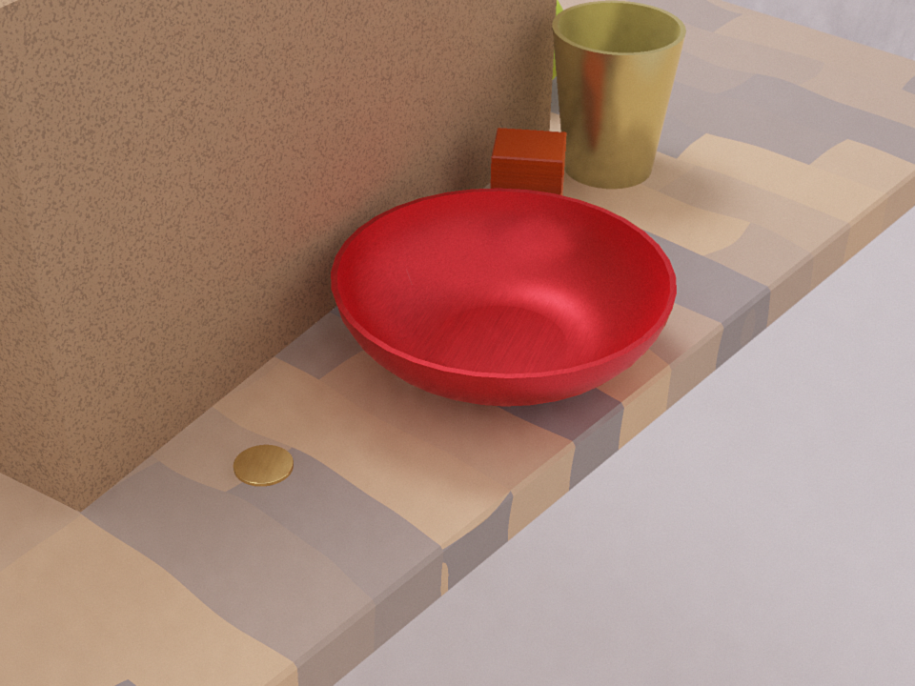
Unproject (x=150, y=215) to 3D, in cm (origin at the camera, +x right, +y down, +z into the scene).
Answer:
(-12.3, -5.1, 58.9)

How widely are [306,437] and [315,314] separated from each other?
8.9 cm

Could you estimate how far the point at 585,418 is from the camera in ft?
2.187

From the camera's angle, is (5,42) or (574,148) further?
(574,148)

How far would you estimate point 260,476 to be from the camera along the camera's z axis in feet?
2.061

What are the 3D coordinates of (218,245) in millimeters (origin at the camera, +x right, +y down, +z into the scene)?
(-103, -42, 635)

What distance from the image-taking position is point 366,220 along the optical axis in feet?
2.413

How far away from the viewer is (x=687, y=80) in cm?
95.2

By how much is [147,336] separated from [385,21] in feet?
0.634

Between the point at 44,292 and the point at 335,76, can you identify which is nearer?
the point at 44,292

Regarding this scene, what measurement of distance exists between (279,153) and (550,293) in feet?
0.533

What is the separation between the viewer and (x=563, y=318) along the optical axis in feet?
2.373

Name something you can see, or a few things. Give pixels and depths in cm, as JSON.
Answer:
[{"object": "cup", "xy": [614, 88], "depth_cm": 79.1}]

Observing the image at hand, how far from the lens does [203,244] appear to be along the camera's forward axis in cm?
62.5

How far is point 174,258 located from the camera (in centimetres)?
61.1

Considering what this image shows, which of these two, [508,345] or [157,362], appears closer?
[157,362]

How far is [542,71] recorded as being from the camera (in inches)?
33.59

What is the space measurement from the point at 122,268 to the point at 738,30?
0.574 metres
